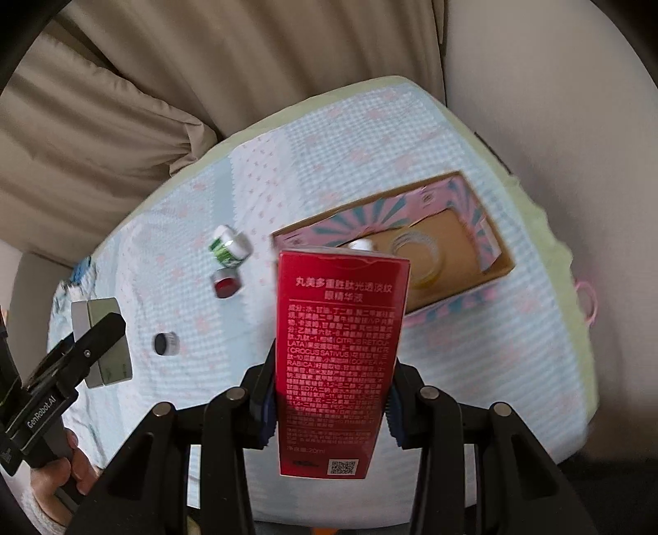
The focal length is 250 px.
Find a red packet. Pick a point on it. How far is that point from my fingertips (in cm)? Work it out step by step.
Where the fingertips would meet: pixel (331, 351), depth: about 12.9 cm
Red packet: pixel (341, 299), depth: about 8.0 cm
Ahead = object depth - fingertip depth = 8.0 - 12.9 = -4.9 cm
Right of the fingertips: about 0.3 cm
Down from the fingertips: about -3.1 cm
Distance = sqrt(ahead^2 + right^2 + down^2) = sqrt((-4.9)^2 + 0.3^2 + (-3.1)^2) = 5.8 cm
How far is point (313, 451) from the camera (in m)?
0.09
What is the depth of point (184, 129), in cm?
62.1
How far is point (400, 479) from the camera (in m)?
0.29
